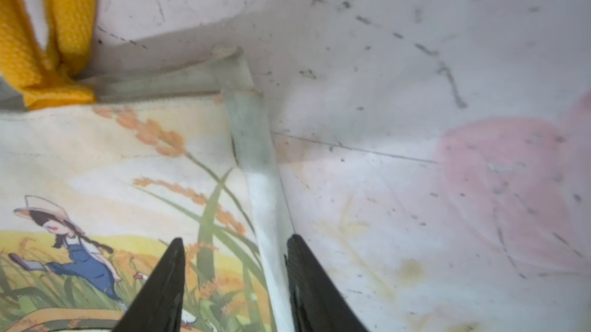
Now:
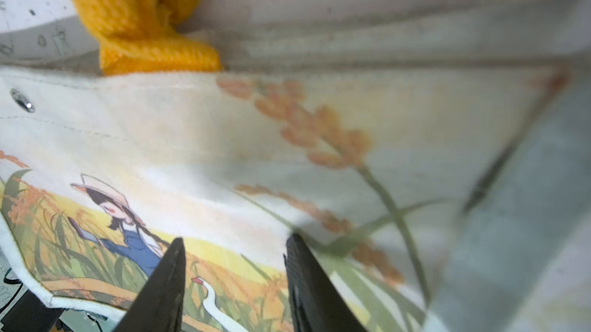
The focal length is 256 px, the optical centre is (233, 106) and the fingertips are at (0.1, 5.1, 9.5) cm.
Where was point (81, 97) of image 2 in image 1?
[15, 127]
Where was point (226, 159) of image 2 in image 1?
[117, 161]
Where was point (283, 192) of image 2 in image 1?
[160, 180]
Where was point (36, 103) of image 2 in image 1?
out of view
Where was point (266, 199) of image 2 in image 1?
[154, 188]
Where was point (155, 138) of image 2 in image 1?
[70, 152]
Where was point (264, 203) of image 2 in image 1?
[155, 192]
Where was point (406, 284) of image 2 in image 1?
[247, 231]
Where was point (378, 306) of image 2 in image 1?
[242, 253]
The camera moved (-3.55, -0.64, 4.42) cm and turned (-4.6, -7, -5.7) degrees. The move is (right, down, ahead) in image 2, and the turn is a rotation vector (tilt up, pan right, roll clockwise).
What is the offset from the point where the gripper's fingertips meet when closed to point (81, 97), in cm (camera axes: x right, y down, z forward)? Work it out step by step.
In image 1: (15, 127)
Lens distortion: small
Corrected for the turn = (15, 127) rotated by (4.6, 7, 5.7) degrees = (64, 87)
Shift in x = 64 − 81 = -17 px
Pixels from centre = 64 − 233 = -169 px
Depth = (focal length × move right − pixels from centre × move ahead) ÷ shift = (256 × (-3.55) − (-169) × 4.42) ÷ (-17) = (-908.8 − (-746.98)) ÷ (-17) = -161.82 ÷ (-17) = 9.5 cm
Right of the camera = (x − centre x) × depth ÷ focal length = (81 − 233) × 9.5 ÷ 256 = -5.6 cm
Down from the camera = (y − centre y) × depth ÷ focal length = (97 − 106) × 9.5 ÷ 256 = -0.3 cm
From the fingertips = (right, down, depth) − fingertips = (-5.6, -0.3, 9.5) − (0.1, 5.1, 9.5) = (-5.7, -5.4, 0.0) cm
Would closing now pinch that exact spot? no
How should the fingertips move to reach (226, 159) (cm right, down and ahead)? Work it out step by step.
In image 1: (117, 161)
Lens distortion: small
Corrected for the turn = (117, 161) rotated by (4.6, 7, 5.7) degrees = (150, 128)
Shift in x = 150 − 226 = -76 px
Pixels from centre = 150 − 233 = -83 px
Depth = (focal length × move right − pixels from centre × move ahead) ÷ shift = (256 × (-3.55) − (-83) × 4.42) ÷ (-76) = (-908.8 − (-366.86)) ÷ (-76) = -541.94 ÷ (-76) = 7.1 cm
Right of the camera = (x − centre x) × depth ÷ focal length = (226 − 233) × 7.1 ÷ 256 = -0.2 cm
Down from the camera = (y − centre y) × depth ÷ focal length = (159 − 106) × 7.1 ÷ 256 = 1.5 cm
From the fingertips = (right, down, depth) − fingertips = (-0.2, 1.5, 7.1) − (0.1, 5.1, 9.5) = (-0.3, -3.6, -2.4) cm
Would closing now pinch that exact spot? no
